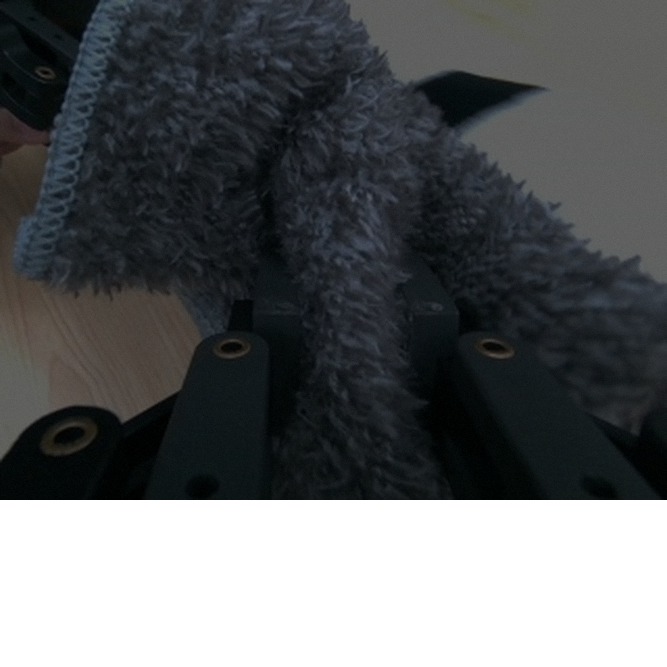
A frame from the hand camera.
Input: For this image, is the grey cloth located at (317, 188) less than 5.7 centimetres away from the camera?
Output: No
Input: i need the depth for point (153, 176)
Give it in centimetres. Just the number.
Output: 9.1
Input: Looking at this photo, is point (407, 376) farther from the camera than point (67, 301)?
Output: No
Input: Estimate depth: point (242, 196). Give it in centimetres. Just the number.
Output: 9.7
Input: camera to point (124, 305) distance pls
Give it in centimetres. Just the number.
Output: 22.8
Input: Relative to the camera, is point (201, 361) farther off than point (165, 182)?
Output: No
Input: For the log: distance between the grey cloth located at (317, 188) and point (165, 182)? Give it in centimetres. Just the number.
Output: 3.2
